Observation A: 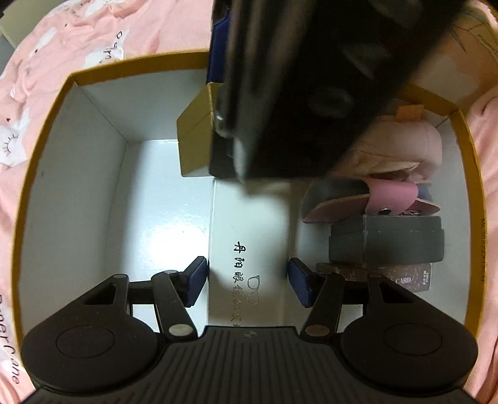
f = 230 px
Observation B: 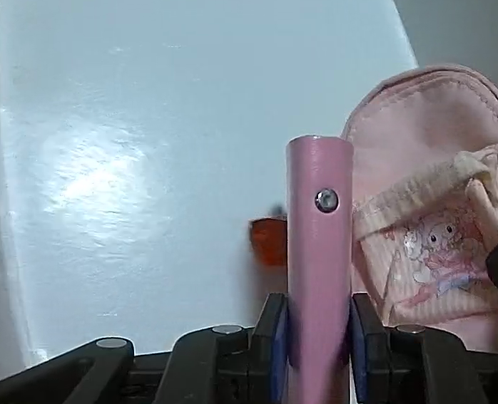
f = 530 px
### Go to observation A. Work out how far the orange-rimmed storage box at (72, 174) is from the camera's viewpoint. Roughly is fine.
16 centimetres.

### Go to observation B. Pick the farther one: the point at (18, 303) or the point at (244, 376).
The point at (18, 303).

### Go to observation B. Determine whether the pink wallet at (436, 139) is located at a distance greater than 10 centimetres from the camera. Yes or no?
Yes.

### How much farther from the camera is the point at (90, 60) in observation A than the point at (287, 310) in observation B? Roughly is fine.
13 centimetres.

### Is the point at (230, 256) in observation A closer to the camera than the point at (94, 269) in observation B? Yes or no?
Yes.

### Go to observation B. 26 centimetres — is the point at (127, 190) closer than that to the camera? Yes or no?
Yes.

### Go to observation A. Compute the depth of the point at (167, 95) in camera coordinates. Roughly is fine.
17 centimetres.

